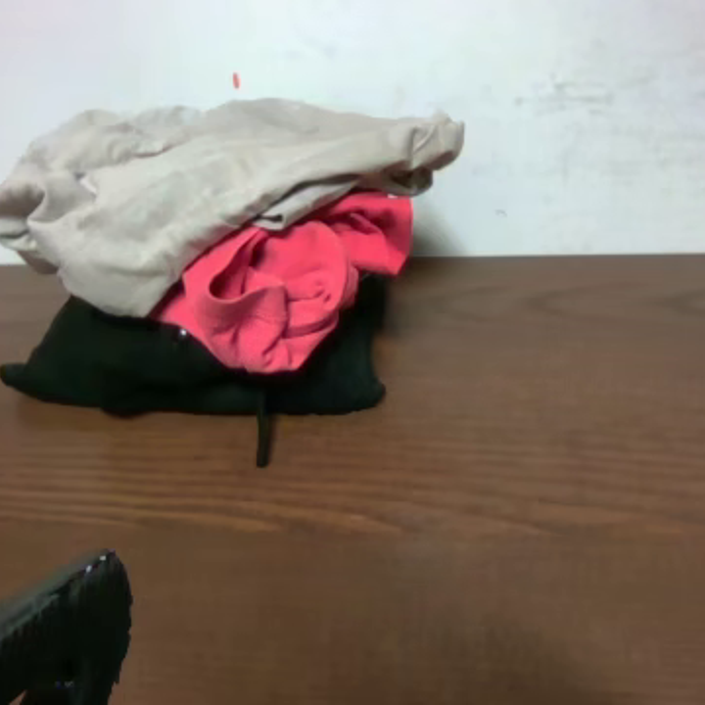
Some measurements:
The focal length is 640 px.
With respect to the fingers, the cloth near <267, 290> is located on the left.
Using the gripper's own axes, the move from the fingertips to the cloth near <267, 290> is 8.2 cm left, 5.0 cm down and 25.5 cm forward.
